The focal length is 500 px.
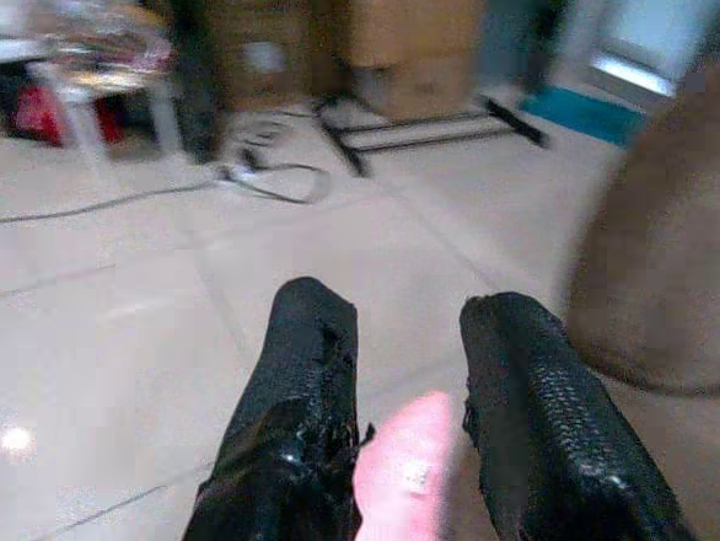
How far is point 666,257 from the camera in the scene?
1.300ft

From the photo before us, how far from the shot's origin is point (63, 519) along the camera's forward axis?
748 mm

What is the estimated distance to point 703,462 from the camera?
0.394m

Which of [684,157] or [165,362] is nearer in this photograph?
[684,157]

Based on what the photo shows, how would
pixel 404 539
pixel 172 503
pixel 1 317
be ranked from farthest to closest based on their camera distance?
pixel 1 317 → pixel 172 503 → pixel 404 539

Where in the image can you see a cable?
[274, 177]

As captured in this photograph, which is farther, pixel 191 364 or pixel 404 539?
pixel 191 364

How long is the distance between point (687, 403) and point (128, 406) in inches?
32.45

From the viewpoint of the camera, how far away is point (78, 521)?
0.745 m

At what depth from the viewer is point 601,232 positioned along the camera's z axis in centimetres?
43.1

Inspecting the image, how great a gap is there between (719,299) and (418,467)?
0.284 metres

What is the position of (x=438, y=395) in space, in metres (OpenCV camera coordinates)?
(0.076, 0.120, 0.481)

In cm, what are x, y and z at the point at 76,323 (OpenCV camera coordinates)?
(-55.7, 10.5, 99.7)

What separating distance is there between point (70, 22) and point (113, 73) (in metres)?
0.129

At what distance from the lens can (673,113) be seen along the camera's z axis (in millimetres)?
416

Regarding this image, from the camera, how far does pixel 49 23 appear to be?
47.42 inches

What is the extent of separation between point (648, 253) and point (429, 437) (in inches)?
9.54

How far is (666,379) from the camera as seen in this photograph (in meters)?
0.442
